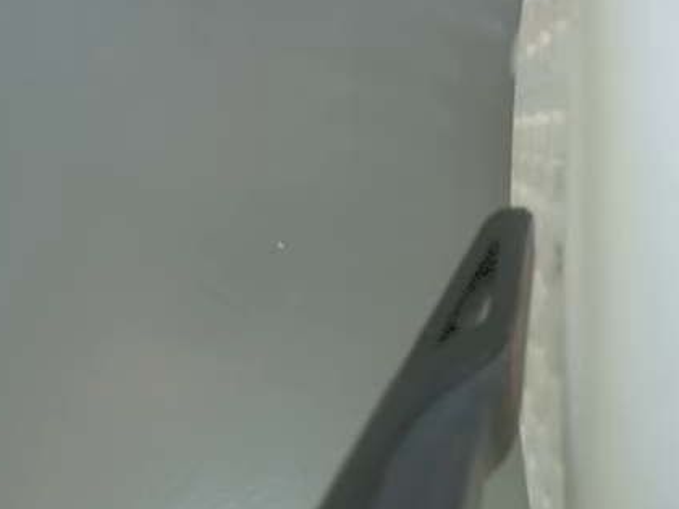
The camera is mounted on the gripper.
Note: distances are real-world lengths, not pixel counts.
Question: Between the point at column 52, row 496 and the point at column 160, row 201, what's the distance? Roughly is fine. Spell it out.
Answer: three inches

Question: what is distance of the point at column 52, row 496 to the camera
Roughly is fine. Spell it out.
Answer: eight inches

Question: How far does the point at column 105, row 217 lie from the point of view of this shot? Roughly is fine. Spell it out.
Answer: eight inches

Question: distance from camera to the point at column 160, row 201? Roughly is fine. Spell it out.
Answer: eight inches

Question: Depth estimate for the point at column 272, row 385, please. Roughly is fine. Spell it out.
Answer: eight inches

